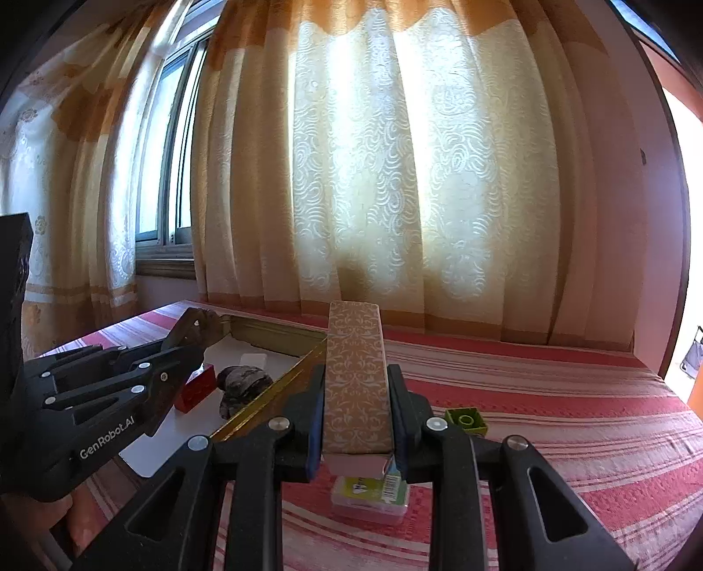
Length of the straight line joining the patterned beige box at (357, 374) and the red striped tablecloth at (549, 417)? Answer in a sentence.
A string stretched from the patterned beige box to the red striped tablecloth would measure 28.8 centimeters.
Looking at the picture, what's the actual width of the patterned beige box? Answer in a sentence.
The patterned beige box is approximately 2.4 centimeters in width.
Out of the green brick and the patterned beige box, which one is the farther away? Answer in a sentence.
Of the green brick and the patterned beige box, the more remote from the camera is the green brick.
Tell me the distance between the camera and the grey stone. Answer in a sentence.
From the look of it, the grey stone is 22.7 centimeters from the camera.
